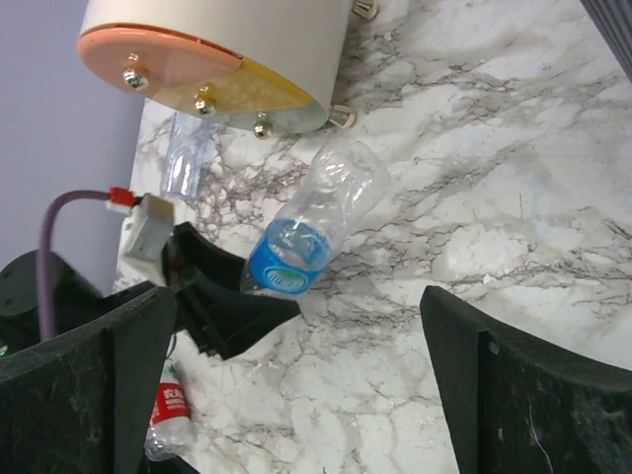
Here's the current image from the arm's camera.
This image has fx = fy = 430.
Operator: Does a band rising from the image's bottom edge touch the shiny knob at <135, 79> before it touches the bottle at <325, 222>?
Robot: no
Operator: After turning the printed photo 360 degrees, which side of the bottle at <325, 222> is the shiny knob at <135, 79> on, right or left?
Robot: left
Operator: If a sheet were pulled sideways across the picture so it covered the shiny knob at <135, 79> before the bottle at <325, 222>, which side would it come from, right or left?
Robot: left
